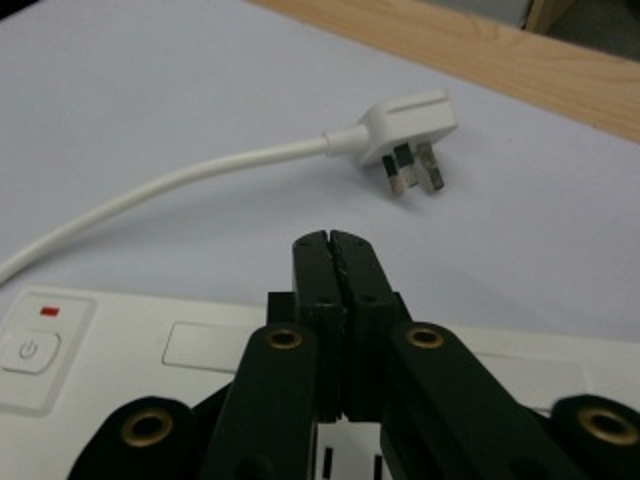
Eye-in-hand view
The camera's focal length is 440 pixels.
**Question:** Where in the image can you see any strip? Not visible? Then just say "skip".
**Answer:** x=117, y=351

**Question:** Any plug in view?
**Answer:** Yes.

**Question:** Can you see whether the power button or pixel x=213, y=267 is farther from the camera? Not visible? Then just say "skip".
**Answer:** pixel x=213, y=267

